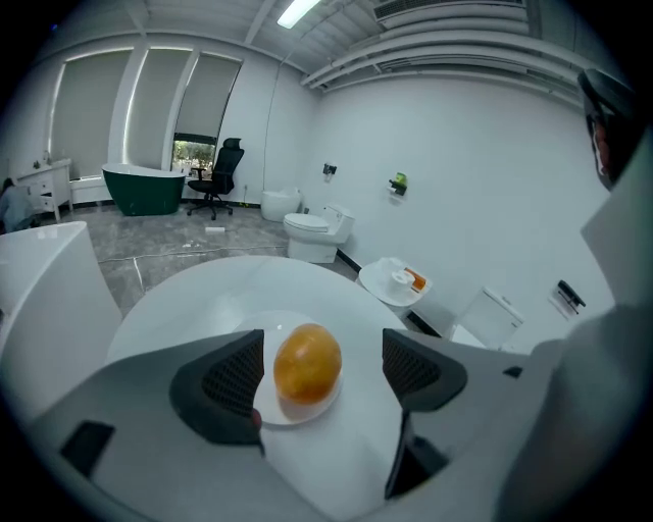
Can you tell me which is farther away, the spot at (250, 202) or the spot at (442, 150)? The spot at (250, 202).
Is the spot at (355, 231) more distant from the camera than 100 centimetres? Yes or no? Yes.
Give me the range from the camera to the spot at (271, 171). ~254 centimetres.
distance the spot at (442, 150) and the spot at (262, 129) ~263 centimetres.
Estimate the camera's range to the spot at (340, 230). ~158 centimetres.
